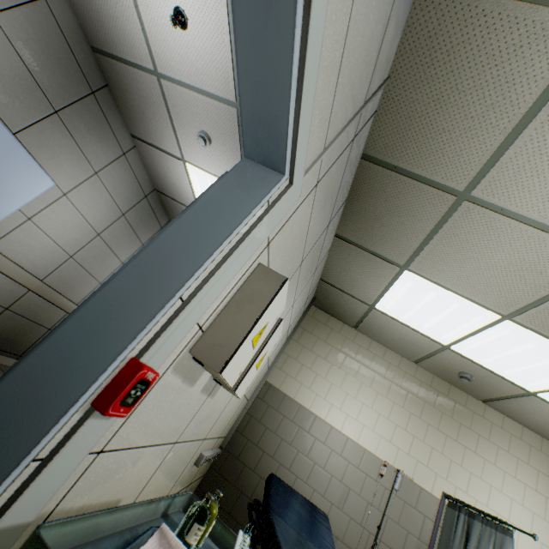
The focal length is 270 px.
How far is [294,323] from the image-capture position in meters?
3.96

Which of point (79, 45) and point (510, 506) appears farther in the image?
point (510, 506)

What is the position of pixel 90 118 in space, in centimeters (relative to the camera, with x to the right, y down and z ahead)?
(-223, -189, 333)

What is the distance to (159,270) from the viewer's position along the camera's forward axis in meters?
0.85

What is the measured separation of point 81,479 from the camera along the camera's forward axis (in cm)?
86

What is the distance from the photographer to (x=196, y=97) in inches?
106

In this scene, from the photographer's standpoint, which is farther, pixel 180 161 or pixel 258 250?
pixel 180 161

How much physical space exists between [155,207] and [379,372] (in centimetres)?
466

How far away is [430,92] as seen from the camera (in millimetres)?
1642

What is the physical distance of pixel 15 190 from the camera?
2854mm

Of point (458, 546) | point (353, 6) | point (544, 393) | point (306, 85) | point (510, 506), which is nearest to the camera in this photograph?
point (306, 85)

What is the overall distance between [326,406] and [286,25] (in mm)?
4132

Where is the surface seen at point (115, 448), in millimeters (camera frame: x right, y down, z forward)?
(-553, 603, 954)

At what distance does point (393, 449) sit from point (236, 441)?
2096 millimetres

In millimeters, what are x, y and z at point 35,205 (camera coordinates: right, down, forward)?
(-2849, -823, 3273)

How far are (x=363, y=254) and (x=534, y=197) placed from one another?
58.0 inches

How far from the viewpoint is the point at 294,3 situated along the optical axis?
0.65 m

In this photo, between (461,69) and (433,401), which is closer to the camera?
(461,69)

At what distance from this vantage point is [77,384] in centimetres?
69

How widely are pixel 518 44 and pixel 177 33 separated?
7.79ft

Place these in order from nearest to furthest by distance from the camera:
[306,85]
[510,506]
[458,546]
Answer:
[306,85], [458,546], [510,506]

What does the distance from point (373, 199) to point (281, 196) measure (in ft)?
5.26

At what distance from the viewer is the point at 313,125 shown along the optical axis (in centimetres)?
108
